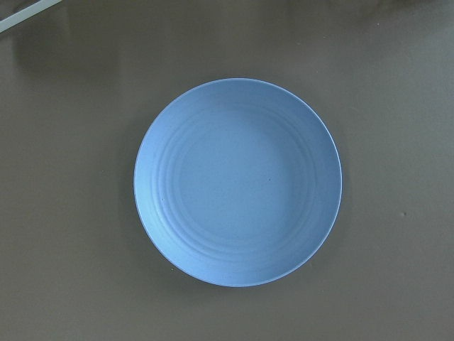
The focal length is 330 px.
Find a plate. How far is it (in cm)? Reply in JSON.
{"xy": [237, 181], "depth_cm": 38.1}
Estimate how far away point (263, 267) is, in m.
0.366
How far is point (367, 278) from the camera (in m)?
0.380
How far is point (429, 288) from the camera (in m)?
0.381
